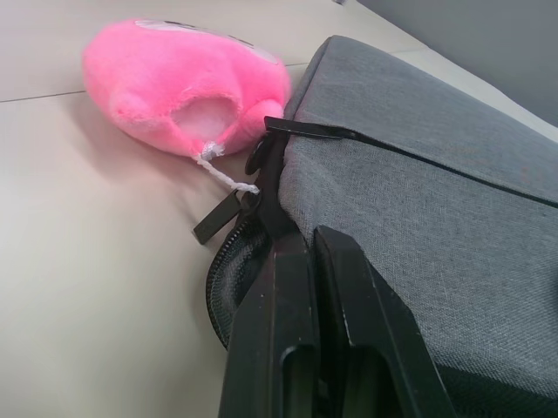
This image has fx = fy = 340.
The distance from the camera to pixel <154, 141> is 6 in.
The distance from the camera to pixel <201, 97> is 6 in.
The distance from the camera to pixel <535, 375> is 3 in.
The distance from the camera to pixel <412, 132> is 7 in.
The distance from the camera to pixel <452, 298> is 4 in.
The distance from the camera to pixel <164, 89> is 5 in.
